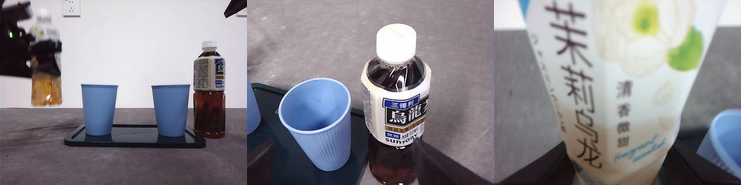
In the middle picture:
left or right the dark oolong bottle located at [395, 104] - right
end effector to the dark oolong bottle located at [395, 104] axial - 8.3 centimeters
